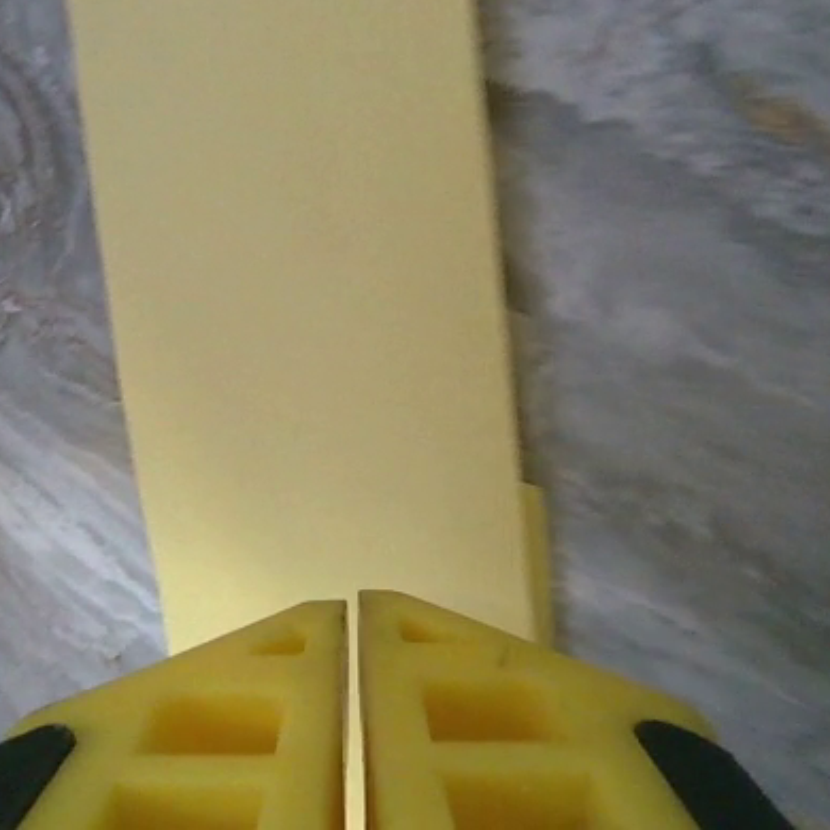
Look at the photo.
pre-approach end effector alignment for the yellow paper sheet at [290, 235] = Left by 1 centimetre, up by 3 centimetres.
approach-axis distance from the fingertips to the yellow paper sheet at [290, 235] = 5 centimetres.
